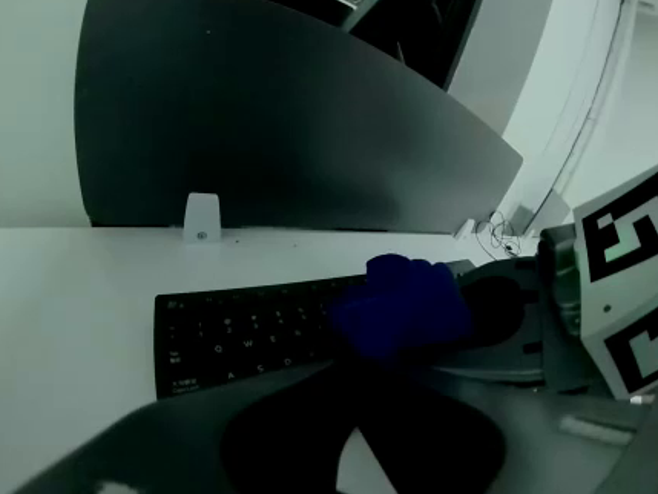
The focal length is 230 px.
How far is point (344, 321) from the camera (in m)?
0.135
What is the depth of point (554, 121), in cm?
70.6
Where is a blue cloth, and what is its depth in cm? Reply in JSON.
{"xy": [410, 304], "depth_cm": 13.1}
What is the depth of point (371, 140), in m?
0.285
